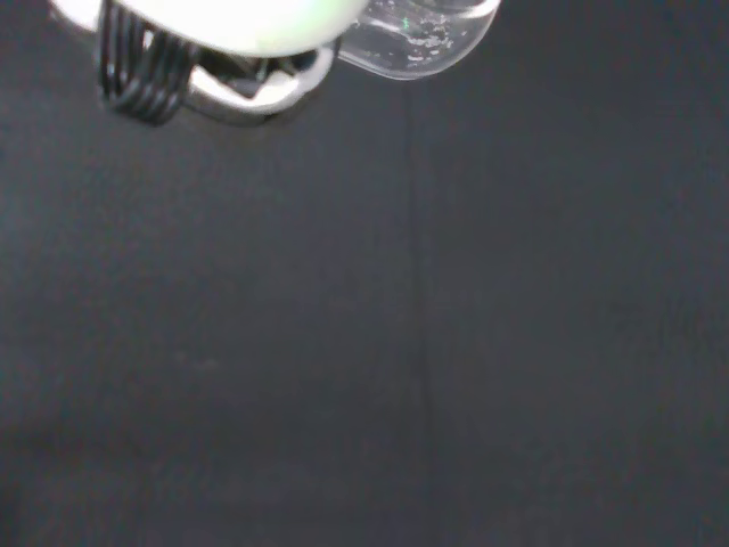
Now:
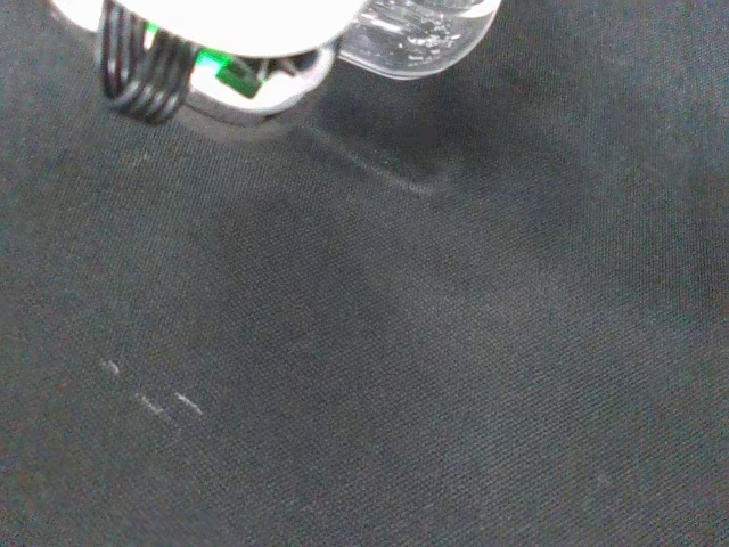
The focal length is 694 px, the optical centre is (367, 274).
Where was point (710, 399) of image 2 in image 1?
[427, 334]
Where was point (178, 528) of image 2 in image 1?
[220, 404]
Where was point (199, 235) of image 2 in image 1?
[210, 298]
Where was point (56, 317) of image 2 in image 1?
[159, 337]
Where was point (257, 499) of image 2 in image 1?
[249, 392]
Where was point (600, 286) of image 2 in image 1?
[380, 296]
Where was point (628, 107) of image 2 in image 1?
[387, 221]
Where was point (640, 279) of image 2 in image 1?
[397, 291]
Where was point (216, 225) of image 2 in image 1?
[216, 293]
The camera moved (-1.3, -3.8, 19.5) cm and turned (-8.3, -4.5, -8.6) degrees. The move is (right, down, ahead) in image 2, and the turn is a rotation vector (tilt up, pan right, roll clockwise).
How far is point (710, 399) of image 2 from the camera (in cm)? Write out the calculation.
Match in image 1: (427, 334)
Lens distortion: small
Corrected for the turn = (427, 334) rotated by (8.3, 4.5, 8.6) degrees = (480, 246)
Disparity in x = 480 − 710 = -230 px
Pixels from centre = 480 − 367 = 113 px
Depth = (focal length × move right − pixels from centre × move ahead) ÷ disparity = (694 × (-1.3) − 113 × 19.5) ÷ (-230) = (-902.2 − 2203.5) ÷ (-230) = -3105.7 ÷ (-230) = 13.5 cm
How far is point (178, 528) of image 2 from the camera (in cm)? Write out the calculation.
Match in image 1: (220, 404)
Lens distortion: small
Corrected for the turn = (220, 404) rotated by (8.3, 4.5, 8.6) degrees = (268, 283)
Disparity in y = 283 − 528 = -245 px
Pixels from centre = 283 − 274 = 9 px
Depth = (focal length × move down − pixels from centre × move ahead) ÷ disparity = (694 × (-3.8) − 9 × 19.5) ÷ (-245) = (-2637.2 − 175.5) ÷ (-245) = -2812.7 ÷ (-245) = 11.5 cm
